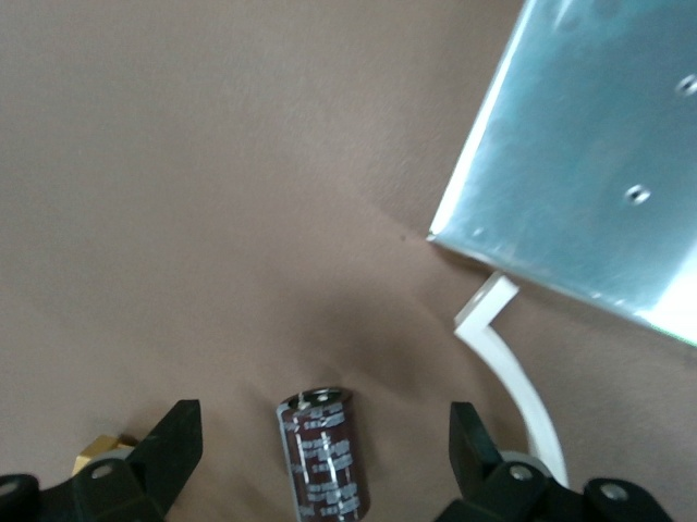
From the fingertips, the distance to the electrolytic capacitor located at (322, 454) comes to 0.010 meters.
